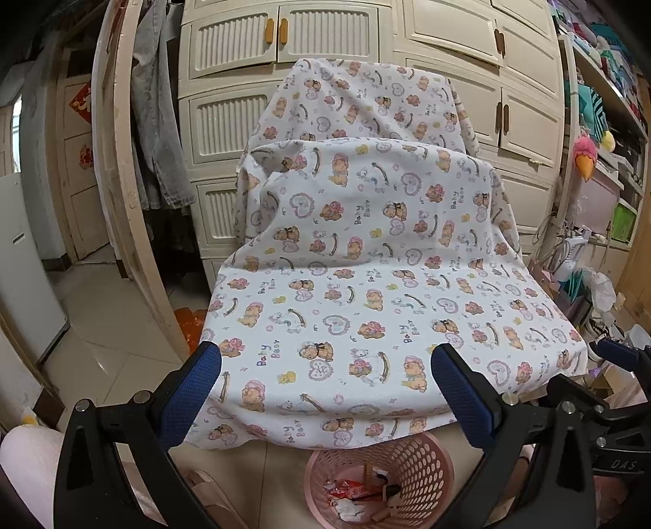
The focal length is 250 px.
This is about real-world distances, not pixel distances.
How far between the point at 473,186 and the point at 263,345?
398 millimetres

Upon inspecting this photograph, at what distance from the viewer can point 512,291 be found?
0.35 metres

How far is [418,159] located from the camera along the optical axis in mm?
328

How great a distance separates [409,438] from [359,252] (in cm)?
35.3

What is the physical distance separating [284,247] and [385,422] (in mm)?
284

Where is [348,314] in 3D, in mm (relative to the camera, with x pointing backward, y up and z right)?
(-318, -56, 32)

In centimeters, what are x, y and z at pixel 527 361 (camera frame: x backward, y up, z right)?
(-22.5, -11.5, 26.0)

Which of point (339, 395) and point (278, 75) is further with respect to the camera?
point (278, 75)

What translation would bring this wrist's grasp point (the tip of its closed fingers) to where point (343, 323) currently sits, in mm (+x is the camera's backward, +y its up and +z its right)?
(-174, -30, 24)

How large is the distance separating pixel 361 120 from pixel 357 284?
0.37 m

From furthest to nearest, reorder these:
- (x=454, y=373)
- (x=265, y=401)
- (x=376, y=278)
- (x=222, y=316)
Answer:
(x=376, y=278) > (x=222, y=316) > (x=265, y=401) > (x=454, y=373)

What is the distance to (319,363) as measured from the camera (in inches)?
9.82

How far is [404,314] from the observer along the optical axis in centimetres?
31.7

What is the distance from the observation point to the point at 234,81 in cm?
45.6

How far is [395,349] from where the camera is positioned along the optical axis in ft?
0.87

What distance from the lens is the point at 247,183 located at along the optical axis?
39.3cm

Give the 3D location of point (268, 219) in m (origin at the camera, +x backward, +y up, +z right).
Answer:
(-0.381, 0.081, -0.087)

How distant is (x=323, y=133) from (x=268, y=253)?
0.30m

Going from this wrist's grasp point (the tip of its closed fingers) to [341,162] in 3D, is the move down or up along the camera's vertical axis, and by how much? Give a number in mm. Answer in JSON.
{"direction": "up", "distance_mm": 188}

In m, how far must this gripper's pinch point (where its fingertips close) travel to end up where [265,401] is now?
0.14

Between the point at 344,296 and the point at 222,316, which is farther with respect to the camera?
the point at 344,296

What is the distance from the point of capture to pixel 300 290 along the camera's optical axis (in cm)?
36.1

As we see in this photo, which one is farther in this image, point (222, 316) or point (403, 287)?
point (403, 287)

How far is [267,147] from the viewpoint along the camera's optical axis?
13.98 inches

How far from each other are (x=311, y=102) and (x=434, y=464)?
2.460ft

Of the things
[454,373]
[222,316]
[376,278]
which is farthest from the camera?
[376,278]

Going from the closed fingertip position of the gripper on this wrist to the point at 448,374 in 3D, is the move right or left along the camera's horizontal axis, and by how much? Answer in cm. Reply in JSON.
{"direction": "right", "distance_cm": 4.8}
